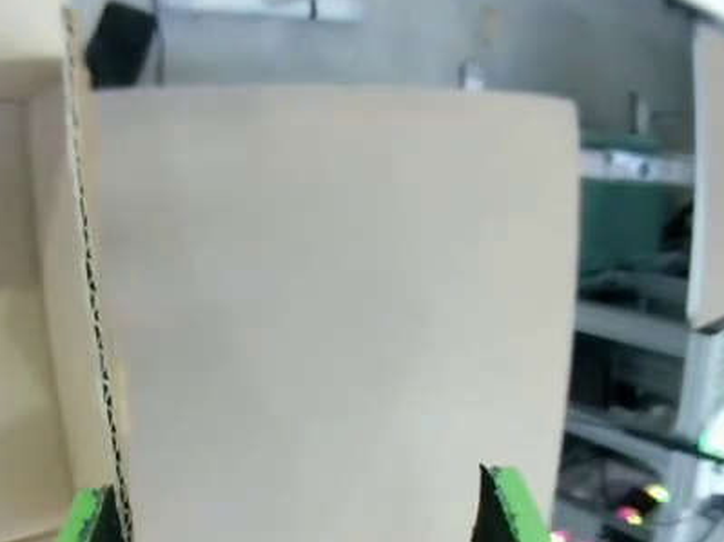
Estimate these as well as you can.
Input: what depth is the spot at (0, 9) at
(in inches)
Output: That's 7.8 inches.
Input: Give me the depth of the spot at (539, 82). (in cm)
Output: The spot at (539, 82) sits about 185.2 centimetres away.
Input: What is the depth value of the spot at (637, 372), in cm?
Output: I'd say 188.6 centimetres.
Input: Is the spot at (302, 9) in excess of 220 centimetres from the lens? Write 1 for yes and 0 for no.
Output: 0
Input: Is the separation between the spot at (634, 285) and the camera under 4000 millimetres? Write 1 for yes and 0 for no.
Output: 1
